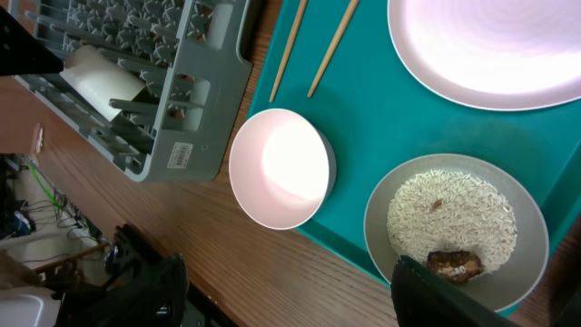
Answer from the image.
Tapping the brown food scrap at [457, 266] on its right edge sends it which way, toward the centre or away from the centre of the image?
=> Toward the centre.
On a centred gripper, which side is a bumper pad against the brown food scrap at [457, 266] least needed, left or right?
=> Left.
